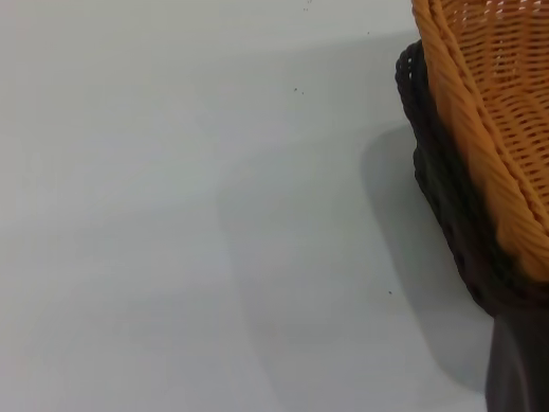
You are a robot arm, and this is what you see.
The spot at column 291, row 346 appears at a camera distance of 42.5 centimetres.
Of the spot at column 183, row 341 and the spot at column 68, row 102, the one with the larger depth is the spot at column 68, row 102.
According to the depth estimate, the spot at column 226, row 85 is 54.0 centimetres from the camera.
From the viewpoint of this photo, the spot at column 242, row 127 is 51.6 centimetres away.
